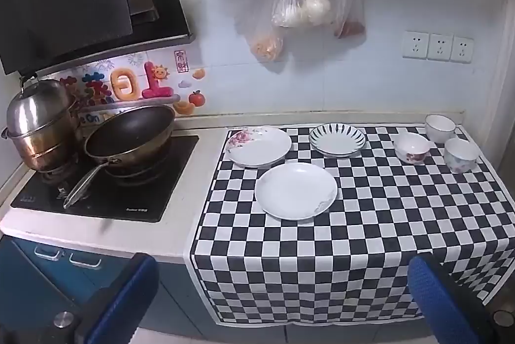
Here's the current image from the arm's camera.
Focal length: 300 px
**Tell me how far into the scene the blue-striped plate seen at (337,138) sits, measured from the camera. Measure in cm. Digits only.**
91.9

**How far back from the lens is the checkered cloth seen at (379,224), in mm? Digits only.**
645

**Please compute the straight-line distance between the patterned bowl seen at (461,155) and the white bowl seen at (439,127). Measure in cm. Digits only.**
14.9

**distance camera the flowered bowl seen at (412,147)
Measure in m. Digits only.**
0.817

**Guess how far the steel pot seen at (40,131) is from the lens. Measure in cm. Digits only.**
72.1

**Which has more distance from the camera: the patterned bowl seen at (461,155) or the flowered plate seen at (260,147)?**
flowered plate

